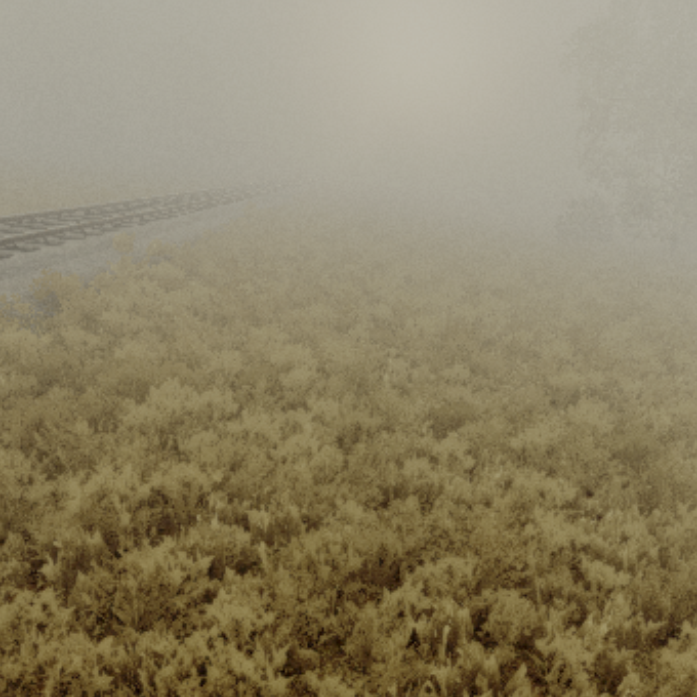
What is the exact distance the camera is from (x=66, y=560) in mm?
5139

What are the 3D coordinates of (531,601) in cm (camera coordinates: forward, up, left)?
(498, -207, -150)

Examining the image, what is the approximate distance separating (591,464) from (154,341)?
689 cm

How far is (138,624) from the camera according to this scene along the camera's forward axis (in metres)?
4.63

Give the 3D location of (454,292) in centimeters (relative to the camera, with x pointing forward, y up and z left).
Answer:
(1714, 141, -283)

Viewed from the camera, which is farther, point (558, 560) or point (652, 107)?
point (652, 107)

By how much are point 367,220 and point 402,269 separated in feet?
50.5

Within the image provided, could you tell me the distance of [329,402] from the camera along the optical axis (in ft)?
26.3

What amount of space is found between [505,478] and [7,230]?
1456cm

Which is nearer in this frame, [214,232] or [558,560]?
[558,560]

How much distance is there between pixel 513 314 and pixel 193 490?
36.4 feet

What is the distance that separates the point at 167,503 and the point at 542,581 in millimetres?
3624

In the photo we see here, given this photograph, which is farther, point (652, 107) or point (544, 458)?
point (652, 107)

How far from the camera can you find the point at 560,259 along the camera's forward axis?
2760 cm

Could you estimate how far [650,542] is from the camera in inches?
215

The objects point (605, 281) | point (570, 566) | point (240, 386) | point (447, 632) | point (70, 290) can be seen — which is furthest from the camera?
point (605, 281)

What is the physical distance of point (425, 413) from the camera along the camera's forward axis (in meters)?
8.47

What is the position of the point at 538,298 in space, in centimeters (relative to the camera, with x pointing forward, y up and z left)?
(1782, 136, -530)

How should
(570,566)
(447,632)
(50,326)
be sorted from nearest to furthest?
1. (447,632)
2. (570,566)
3. (50,326)
